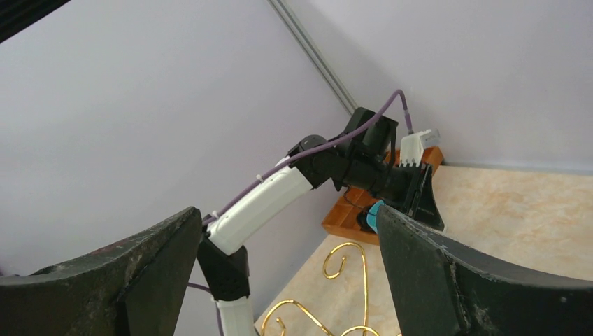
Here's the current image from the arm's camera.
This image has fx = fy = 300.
Please tell me the depth of point column 317, row 244 as seen from the camera.
1) 204.9 cm
2) 103.1 cm
-> 2) 103.1 cm
Point column 380, row 73 and point column 488, row 267: which of them is farther from the lens?
1) point column 380, row 73
2) point column 488, row 267
-> 1) point column 380, row 73
Is point column 387, row 113 at less than 44 cm from the camera?
1) Yes
2) No
-> 2) No
